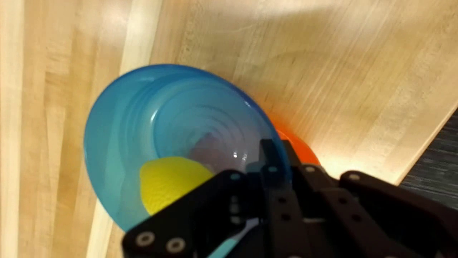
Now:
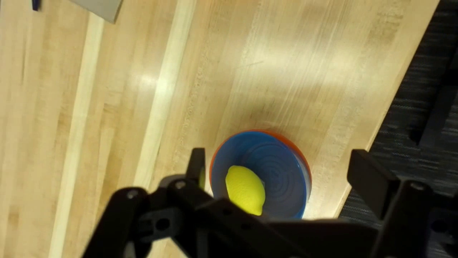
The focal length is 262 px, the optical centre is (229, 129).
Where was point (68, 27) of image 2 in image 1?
out of view
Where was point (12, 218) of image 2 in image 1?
out of view
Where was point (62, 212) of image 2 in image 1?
[9, 210]
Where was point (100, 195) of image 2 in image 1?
[56, 191]
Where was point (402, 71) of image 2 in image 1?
out of view
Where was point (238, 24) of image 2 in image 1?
out of view
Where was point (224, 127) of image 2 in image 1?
hidden
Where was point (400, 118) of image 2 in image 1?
hidden
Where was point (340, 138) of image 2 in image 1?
[392, 132]
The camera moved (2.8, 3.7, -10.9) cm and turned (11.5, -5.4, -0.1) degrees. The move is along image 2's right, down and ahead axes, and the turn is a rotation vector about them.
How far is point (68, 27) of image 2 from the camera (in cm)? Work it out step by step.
Match in image 1: out of view, so can't triangulate
Depth ~ 40.6 cm
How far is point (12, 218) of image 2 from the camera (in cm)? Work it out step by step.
Match in image 1: out of view, so can't triangulate
Depth ~ 50.9 cm
